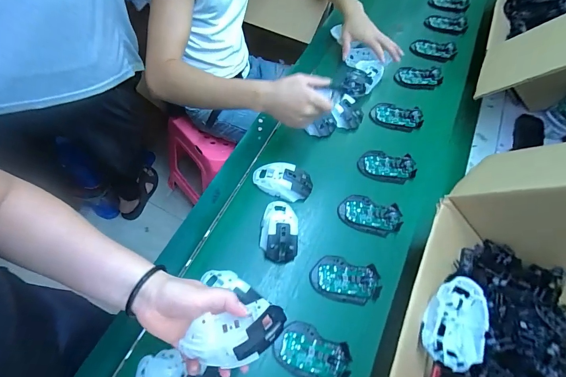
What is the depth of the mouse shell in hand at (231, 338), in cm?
33.2
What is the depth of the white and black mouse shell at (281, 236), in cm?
58.6
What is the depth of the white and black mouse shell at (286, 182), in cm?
63.6
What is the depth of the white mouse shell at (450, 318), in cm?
42.7
